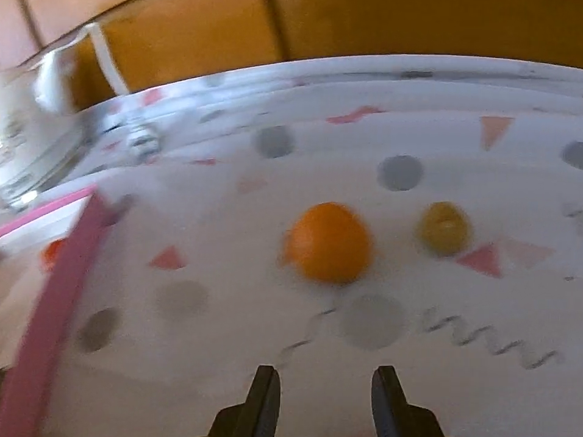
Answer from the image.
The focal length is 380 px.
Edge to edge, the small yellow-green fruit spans 28 mm.
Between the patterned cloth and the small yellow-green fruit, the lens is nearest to the patterned cloth.
